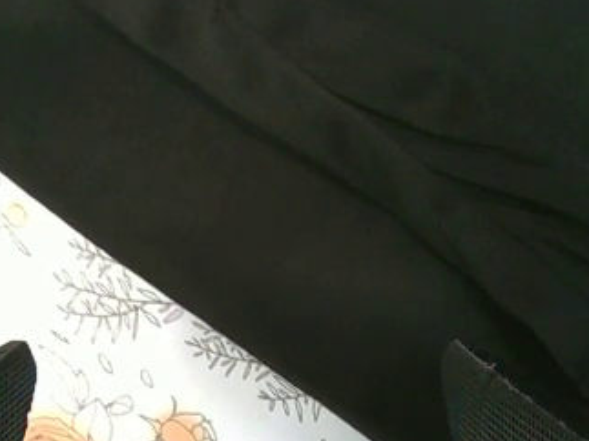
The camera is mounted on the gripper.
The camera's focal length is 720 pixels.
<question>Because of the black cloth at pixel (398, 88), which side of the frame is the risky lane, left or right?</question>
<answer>Right</answer>
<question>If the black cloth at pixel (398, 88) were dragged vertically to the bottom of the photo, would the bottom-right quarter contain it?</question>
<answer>Yes</answer>
